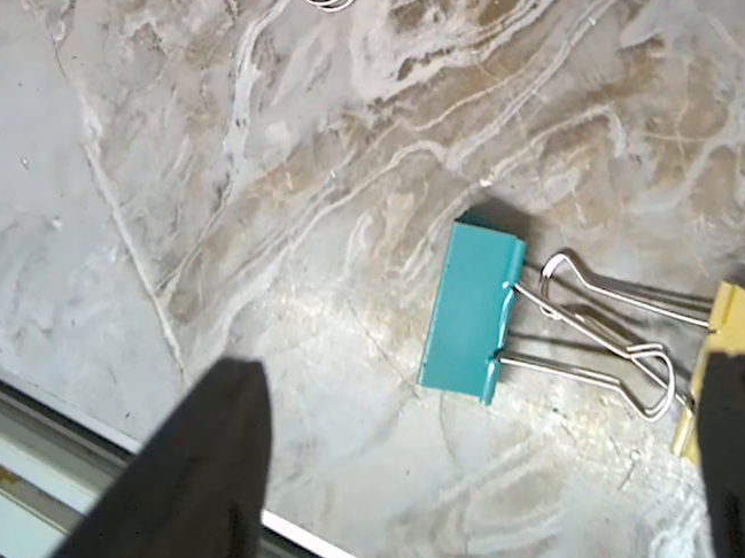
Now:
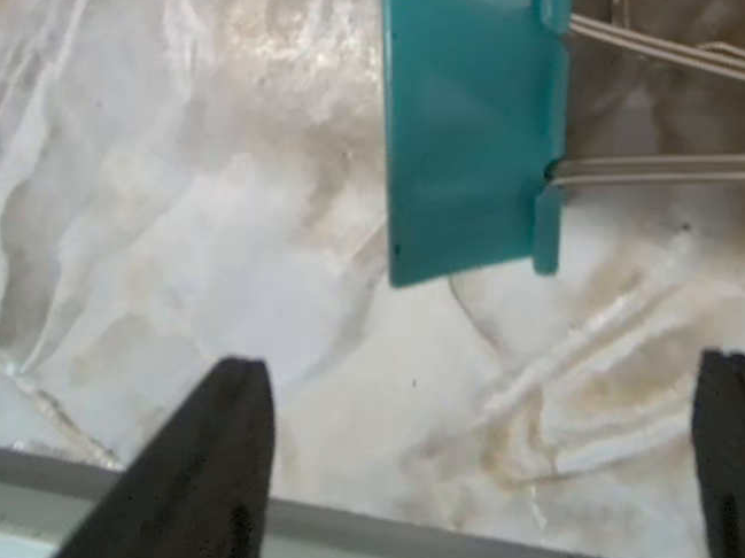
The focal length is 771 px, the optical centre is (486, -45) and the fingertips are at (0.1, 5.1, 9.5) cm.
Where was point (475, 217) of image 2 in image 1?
[458, 365]
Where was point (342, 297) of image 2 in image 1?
[386, 408]
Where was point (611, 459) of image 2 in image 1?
[497, 550]
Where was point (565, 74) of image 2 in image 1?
[510, 307]
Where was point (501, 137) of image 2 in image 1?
[478, 329]
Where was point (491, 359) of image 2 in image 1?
[449, 467]
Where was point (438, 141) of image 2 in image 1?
[452, 324]
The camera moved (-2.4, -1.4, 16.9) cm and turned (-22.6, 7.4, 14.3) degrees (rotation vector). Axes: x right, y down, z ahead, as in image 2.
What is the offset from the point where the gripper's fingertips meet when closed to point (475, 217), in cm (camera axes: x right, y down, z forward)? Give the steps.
Match in image 1: (458, 365)
Lens distortion: small, but non-square pixels can throw off triangulation
Depth ≈ 11.1 cm
Right of the camera ≈ -0.2 cm
Down from the camera ≈ 3.5 cm
From the fingertips = (right, down, depth) - fingertips = (-0.2, 3.5, 11.1) - (0.1, 5.1, 9.5) = (-0.3, -1.6, 1.6) cm
If I closed now, would that point be between the fingertips? no
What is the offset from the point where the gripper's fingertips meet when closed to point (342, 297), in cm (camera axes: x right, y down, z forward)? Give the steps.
Match in image 1: (386, 408)
Lens distortion: small, but non-square pixels can throw off triangulation
Depth ≈ 13.9 cm
Right of the camera ≈ -2.6 cm
Down from the camera ≈ 5.8 cm
From the fingertips = (right, down, depth) - fingertips = (-2.6, 5.8, 13.9) - (0.1, 5.1, 9.5) = (-2.7, 0.7, 4.4) cm
If I closed now, would that point be between the fingertips? no
